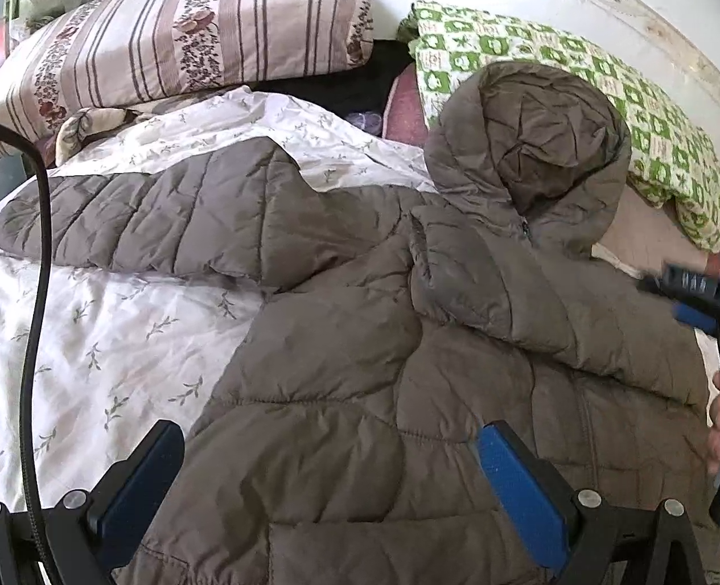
pixel (476, 515) depth estimate:
144 mm.
pixel (357, 518) depth from viewpoint:
135 mm.
distance pixel (74, 131) to the brown quilted hooded jacket seen at (392, 373):
551 mm.
proximity winner pixel (74, 131) vs the brown quilted hooded jacket seen at (392, 373):
The brown quilted hooded jacket seen at (392, 373).
pixel (572, 378)-to-pixel (325, 26) depth gap:
176 mm.
pixel (390, 217) distance to camera:
351 mm.
pixel (357, 518)–pixel (476, 515) distance:
62 mm.
measured distance pixel (206, 228) to pixel (390, 217):
183 mm.
